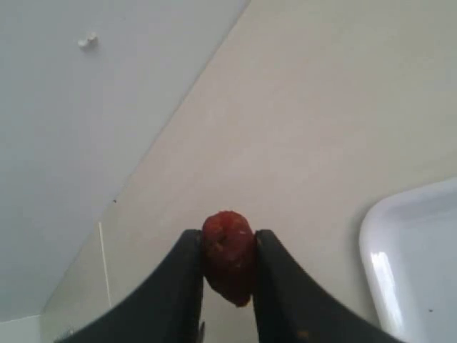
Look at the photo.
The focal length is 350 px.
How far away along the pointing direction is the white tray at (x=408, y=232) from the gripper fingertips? 2.6 in.
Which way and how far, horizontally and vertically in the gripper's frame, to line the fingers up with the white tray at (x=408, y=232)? Right by 4.0 in, down by 1.4 in.
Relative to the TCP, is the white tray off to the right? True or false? true
